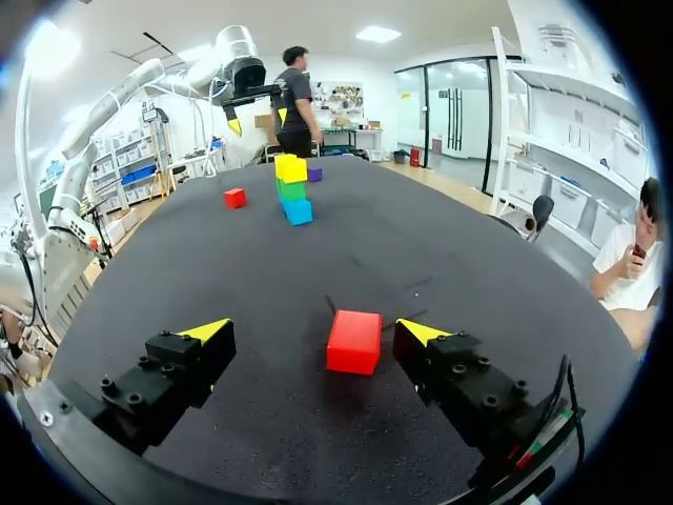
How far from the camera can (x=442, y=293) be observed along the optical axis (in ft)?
0.599

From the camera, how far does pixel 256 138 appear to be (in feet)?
12.801

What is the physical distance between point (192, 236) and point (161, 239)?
71 millimetres

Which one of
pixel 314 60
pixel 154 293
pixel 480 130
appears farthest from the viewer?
pixel 314 60

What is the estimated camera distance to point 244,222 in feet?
1.109

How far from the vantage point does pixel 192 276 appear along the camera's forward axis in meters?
0.222

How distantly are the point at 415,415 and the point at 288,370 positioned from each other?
0.087m

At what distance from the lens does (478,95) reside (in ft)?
7.296

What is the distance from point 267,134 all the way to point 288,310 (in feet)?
14.126

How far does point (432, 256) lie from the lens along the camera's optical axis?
0.235 meters

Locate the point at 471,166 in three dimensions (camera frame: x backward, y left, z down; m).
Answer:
(-2.994, -2.541, -1.334)

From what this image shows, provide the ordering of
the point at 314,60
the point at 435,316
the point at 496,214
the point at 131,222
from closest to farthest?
the point at 435,316 < the point at 496,214 < the point at 131,222 < the point at 314,60

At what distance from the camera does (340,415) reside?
101 millimetres

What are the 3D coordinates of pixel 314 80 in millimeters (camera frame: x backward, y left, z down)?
(-3690, 152, -3412)

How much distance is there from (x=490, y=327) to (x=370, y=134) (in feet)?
16.906

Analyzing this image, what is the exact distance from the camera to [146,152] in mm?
3075

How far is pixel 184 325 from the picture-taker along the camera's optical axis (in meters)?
0.159

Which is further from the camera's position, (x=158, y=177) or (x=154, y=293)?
(x=158, y=177)

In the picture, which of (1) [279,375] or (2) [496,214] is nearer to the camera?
(1) [279,375]

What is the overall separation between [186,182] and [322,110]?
14.075 ft

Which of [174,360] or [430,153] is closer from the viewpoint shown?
[174,360]

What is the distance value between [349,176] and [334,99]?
451.2cm

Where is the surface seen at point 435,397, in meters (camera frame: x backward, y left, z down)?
(-0.056, -0.040, 0.053)
